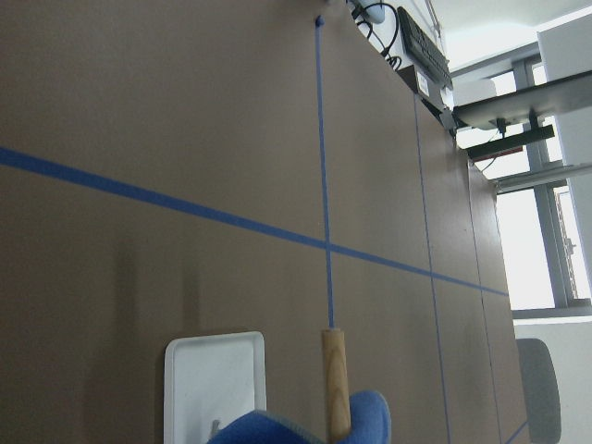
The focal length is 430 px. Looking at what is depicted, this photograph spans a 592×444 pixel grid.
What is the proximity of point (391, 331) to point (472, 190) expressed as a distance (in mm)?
784

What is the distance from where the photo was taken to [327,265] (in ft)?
1.77

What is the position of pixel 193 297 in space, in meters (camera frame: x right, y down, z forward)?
(-0.085, 0.060, 0.357)

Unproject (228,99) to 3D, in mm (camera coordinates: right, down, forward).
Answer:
(-69, -126, 435)

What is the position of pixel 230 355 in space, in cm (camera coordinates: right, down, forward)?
(-5.8, 11.5, 37.8)

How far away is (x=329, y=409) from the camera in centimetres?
27.0

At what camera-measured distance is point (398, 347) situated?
0.67 m

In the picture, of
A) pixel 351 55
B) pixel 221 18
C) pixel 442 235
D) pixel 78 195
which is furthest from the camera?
pixel 442 235

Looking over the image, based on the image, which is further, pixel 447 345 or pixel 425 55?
pixel 425 55

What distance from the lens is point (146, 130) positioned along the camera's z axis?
345 millimetres

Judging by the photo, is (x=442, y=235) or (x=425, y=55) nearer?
(x=442, y=235)

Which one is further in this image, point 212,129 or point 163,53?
point 212,129

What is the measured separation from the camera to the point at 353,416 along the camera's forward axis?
11.20 inches

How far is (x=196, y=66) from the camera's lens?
40.5cm

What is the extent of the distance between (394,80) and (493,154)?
0.64 meters

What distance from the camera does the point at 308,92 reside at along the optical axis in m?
0.57

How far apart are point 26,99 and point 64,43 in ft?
0.18

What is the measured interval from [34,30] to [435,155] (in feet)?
2.94

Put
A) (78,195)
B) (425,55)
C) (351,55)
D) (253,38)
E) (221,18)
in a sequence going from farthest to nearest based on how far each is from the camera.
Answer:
(425,55) > (351,55) > (253,38) > (221,18) > (78,195)

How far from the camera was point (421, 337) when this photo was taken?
758 millimetres

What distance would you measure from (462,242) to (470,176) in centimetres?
30.1

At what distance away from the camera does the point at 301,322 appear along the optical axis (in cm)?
47.4

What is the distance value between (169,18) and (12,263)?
0.830 ft
